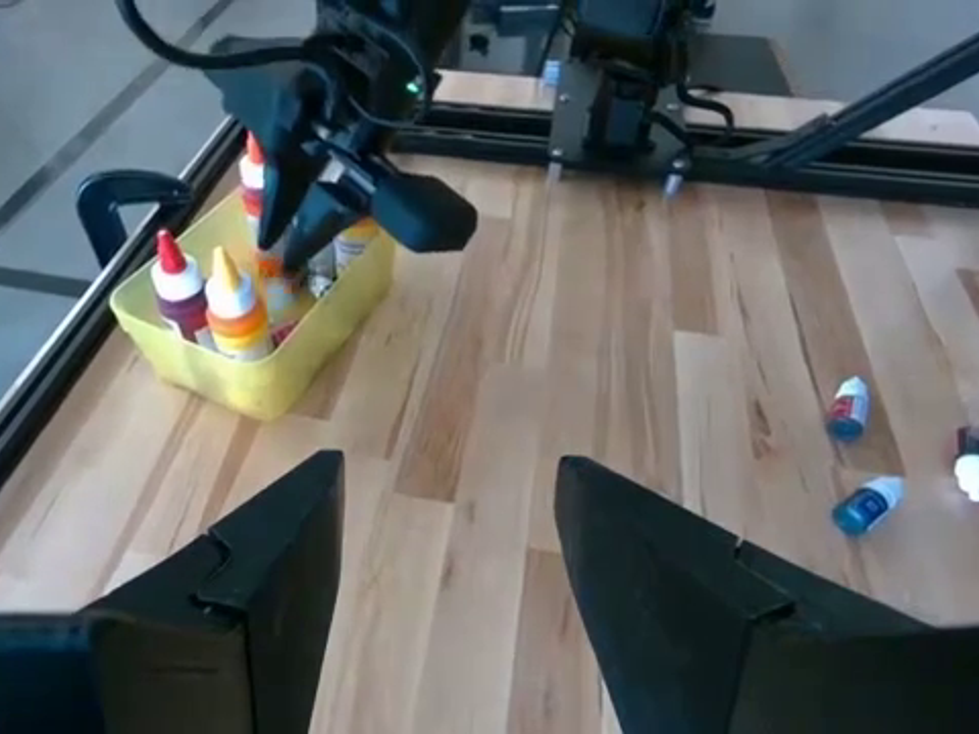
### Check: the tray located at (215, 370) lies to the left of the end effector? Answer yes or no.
Yes

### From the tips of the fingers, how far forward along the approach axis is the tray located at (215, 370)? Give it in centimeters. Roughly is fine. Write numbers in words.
Twenty-nine centimetres

